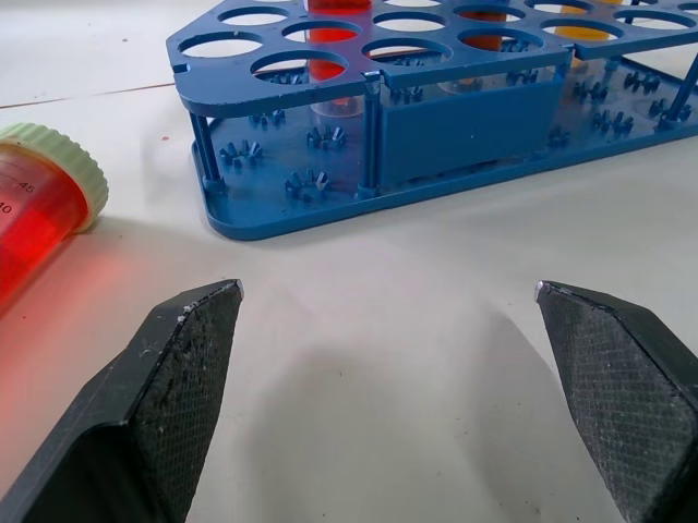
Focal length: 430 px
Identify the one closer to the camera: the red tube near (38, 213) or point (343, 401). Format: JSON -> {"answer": "point (343, 401)"}
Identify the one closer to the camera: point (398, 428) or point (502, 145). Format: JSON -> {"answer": "point (398, 428)"}
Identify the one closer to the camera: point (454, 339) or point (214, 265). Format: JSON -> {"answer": "point (454, 339)"}
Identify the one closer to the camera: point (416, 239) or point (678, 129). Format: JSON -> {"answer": "point (416, 239)"}
